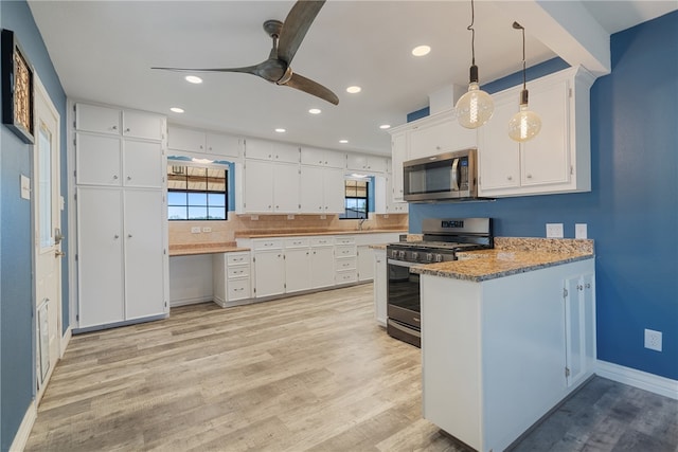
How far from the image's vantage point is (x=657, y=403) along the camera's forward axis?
80.4 inches

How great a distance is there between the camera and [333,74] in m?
2.94

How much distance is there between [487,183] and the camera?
2830 mm

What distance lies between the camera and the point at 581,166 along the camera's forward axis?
234cm

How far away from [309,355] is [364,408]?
94cm

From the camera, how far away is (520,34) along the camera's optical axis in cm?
231

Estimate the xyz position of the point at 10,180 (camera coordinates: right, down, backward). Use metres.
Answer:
(-1.67, -0.23, -1.63)

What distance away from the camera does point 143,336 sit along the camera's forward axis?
135 inches

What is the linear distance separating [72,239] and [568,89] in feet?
15.8

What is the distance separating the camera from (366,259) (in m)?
6.01

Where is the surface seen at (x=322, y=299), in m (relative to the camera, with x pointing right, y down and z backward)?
(-0.25, 1.13, -4.95)

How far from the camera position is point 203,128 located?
4.60m

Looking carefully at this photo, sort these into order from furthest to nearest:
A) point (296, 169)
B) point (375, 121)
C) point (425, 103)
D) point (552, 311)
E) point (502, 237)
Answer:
point (296, 169), point (375, 121), point (425, 103), point (502, 237), point (552, 311)

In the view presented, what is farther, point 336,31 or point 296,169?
point 296,169

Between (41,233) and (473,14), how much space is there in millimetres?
3494

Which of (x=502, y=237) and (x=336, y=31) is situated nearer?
(x=336, y=31)

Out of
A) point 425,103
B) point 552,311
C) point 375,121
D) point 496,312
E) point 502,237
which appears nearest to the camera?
point 496,312

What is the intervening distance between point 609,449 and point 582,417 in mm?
278

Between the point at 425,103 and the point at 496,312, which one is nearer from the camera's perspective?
the point at 496,312

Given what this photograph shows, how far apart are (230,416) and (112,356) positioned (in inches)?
66.1

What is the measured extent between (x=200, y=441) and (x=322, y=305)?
9.39 feet

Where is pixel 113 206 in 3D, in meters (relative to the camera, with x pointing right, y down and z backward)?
(-2.59, -0.22, -3.67)

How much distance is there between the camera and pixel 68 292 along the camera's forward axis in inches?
133
